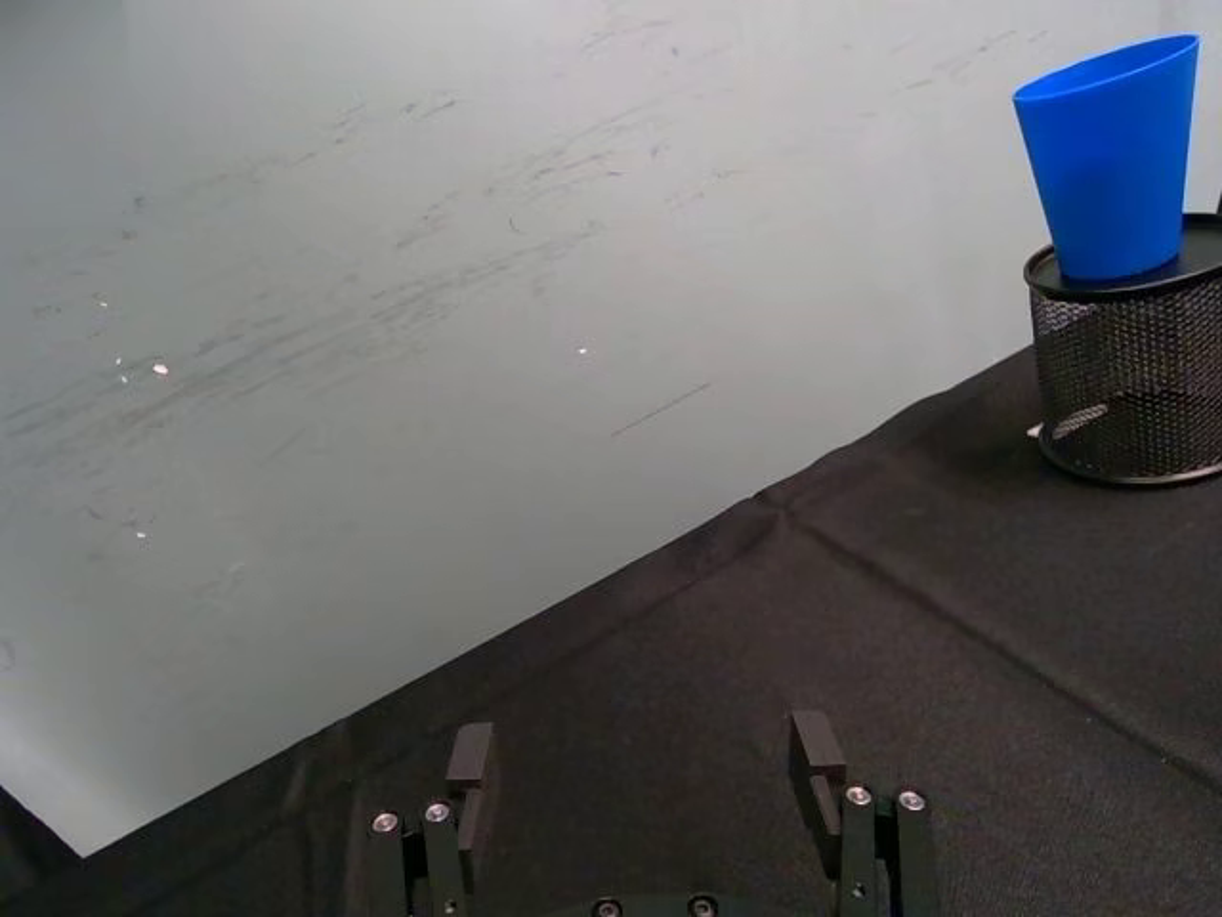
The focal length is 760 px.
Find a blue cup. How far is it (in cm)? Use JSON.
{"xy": [1112, 157], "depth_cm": 28.7}
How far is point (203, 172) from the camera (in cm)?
55.3
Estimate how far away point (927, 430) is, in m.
0.435
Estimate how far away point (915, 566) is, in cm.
34.2
